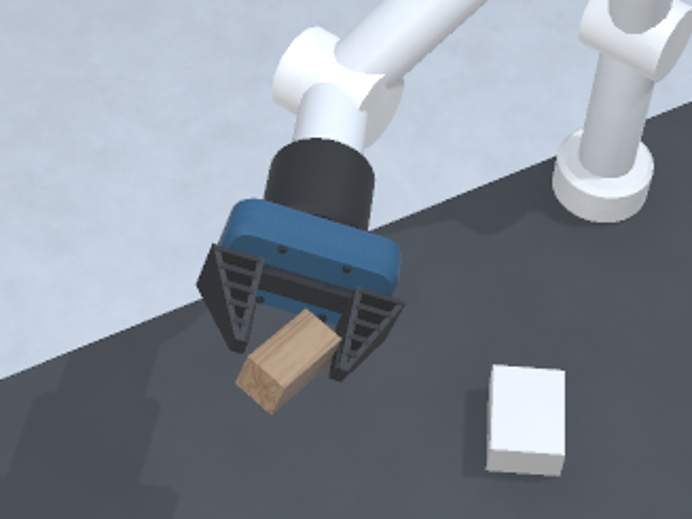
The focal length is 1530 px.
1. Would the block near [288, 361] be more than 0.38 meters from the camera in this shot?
yes
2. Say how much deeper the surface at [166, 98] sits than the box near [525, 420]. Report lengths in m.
1.251 meters
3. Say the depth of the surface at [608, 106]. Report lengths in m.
0.998 meters
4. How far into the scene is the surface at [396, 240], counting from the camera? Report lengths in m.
1.056 meters
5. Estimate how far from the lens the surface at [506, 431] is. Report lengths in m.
0.933 meters
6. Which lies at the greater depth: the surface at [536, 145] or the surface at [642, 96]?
the surface at [536, 145]
